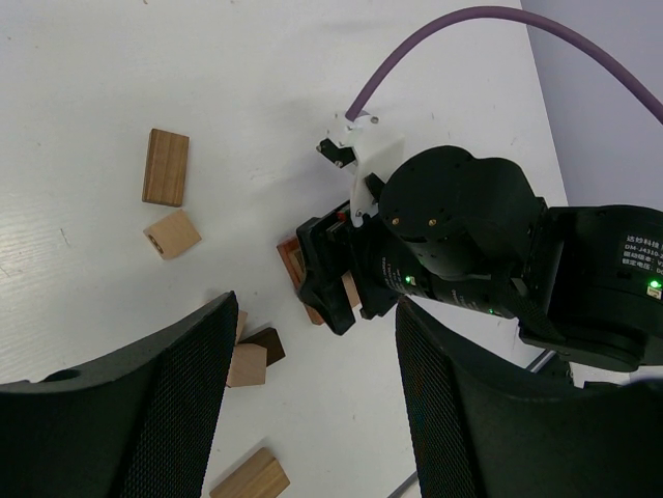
If the frame stays fixed, which way must the picture move to put the tan cube @ (173, 233) in the centre, left or right?

right

If pixels are streamed from the bottom row upward, does the brown wood block @ (169, 147) arrive after the tan cube @ (173, 233)?

yes

